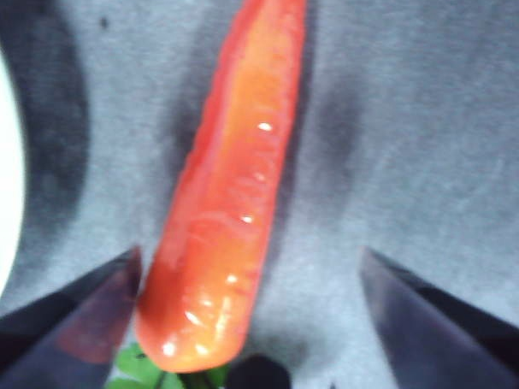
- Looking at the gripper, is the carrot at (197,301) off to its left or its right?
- Left.
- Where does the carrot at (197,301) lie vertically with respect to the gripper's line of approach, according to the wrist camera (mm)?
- 4 millimetres down.
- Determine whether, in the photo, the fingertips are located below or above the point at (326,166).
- Below.
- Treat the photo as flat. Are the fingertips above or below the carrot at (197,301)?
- Above.
